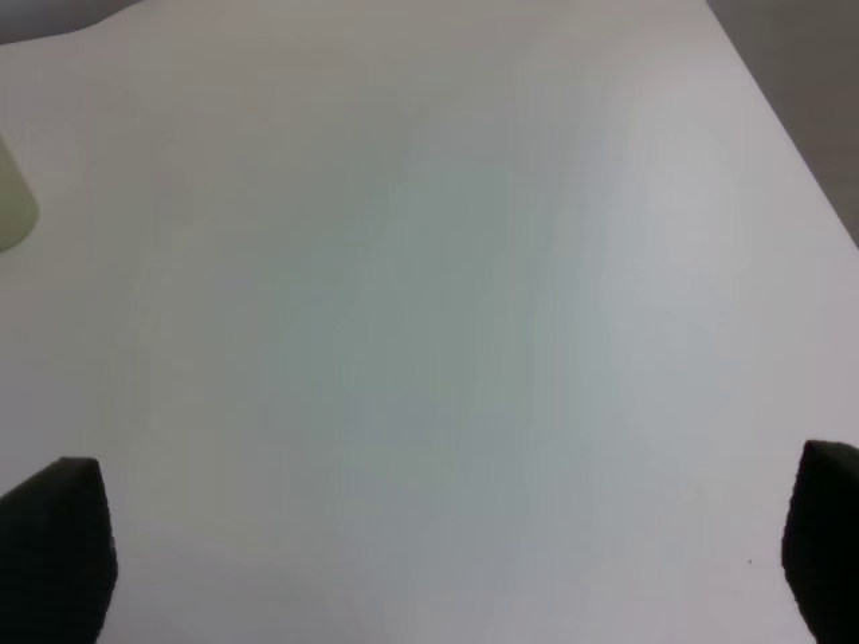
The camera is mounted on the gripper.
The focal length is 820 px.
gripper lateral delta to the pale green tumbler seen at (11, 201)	left by 232 millimeters
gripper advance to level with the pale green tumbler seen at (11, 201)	370 millimeters
